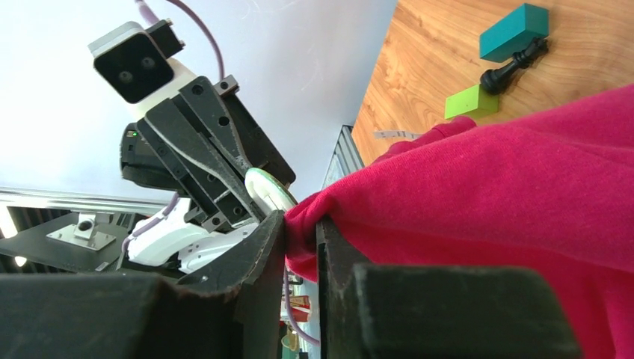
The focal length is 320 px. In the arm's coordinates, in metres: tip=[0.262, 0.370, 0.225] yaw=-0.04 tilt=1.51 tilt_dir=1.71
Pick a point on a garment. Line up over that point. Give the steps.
Garment: at (450, 211)
Going straight down, the gripper lands at: (621, 251)
Offset right in the image ≈ 0.051 m, after correcting for the viewing angle (in raw pixels, the point is left of the landing spot)
Offset up in the image ≈ -0.013 m, after correcting for the viewing angle (in raw pixels, the point is above the landing spot)
Image right, in the arm's axes = (cos(yaw), sin(yaw)) = (cos(-0.04), sin(-0.04)) = (0.999, -0.040)
Image up, in the arm's axes = (-sin(yaw), cos(yaw)) = (0.040, 0.999)
Move = offset right × image right + offset up × image up = 0.051 × (0.999, -0.040) + (-0.013) × (0.040, 0.999) = (0.050, -0.015) m
New position = tip + move = (0.262, 0.370) + (0.050, -0.015) = (0.312, 0.355) m
Length of the move = √(0.050² + (-0.015)²) = 0.052 m
Lined up before moving (within 0.02 m)? 0.052 ≥ 0.02, so no
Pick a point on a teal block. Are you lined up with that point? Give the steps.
Teal block: at (507, 37)
Going straight down, the gripper lands at: (621, 251)
Offset right in the image ≈ 0.009 m, after correcting for the viewing angle (in raw pixels, the point is left of the landing spot)
Offset up in the image ≈ 0.182 m
Image right, in the arm's axes = (cos(yaw), sin(yaw)) = (cos(-0.04), sin(-0.04)) = (0.999, -0.040)
Image up, in the arm's axes = (-sin(yaw), cos(yaw)) = (0.040, 0.999)
Move = offset right × image right + offset up × image up = 0.009 × (0.999, -0.040) + 0.182 × (0.040, 0.999) = (0.016, 0.181) m
New position = tip + move = (0.262, 0.370) + (0.016, 0.181) = (0.278, 0.551) m
Length of the move = √(0.016² + 0.181²) = 0.182 m
Lined up (within 0.02 m)? 0.182 ≥ 0.02, so no
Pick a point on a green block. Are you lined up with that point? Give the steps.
Green block: at (472, 102)
Going straight down, the gripper lands at: (621, 251)
Offset right in the image ≈ -0.047 m
Offset up in the image ≈ 0.158 m
Image right, in the arm's axes = (cos(yaw), sin(yaw)) = (cos(-0.04), sin(-0.04)) = (0.999, -0.040)
Image up, in the arm's axes = (-sin(yaw), cos(yaw)) = (0.040, 0.999)
Move = offset right × image right + offset up × image up = -0.047 × (0.999, -0.040) + 0.158 × (0.040, 0.999) = (-0.041, 0.160) m
New position = tip + move = (0.262, 0.370) + (-0.041, 0.160) = (0.221, 0.530) m
Length of the move = √((-0.041)² + 0.160²) = 0.165 m
Lined up (within 0.02 m)? 0.165 ≥ 0.02, so no
